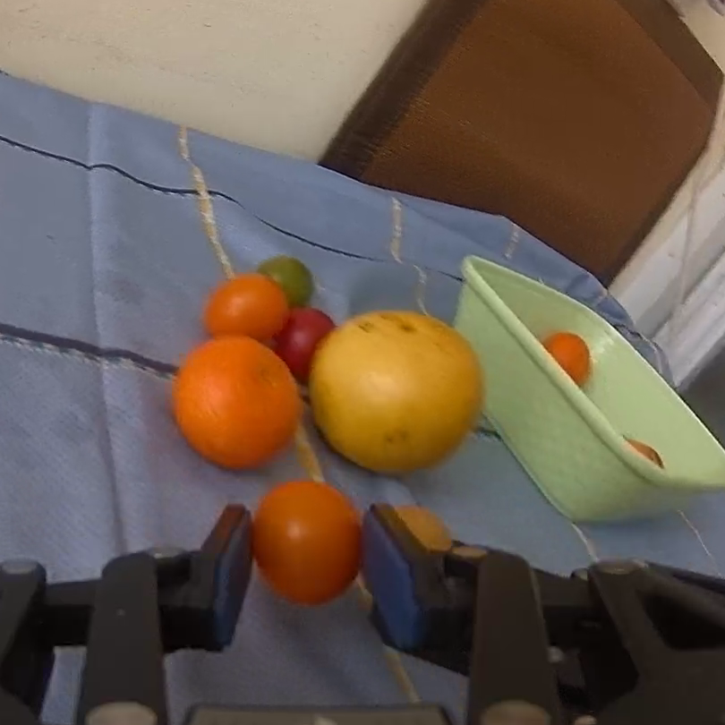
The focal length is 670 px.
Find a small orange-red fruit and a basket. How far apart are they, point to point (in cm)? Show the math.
Small orange-red fruit: at (306, 541), depth ~ 13.7 cm
Basket: at (597, 432), depth ~ 27.1 cm
Offset across the image ~ 12.4 cm
Depth offset = 27.1 - 13.7 = 13.4 cm
Straight-line distance = sqrt(offset across the image**2 + depth offset**2) = sqrt(12.4**2 + 13.4**2) = 18.3 cm
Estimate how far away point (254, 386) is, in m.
0.20
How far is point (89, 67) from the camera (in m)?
0.39
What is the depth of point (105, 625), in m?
0.08
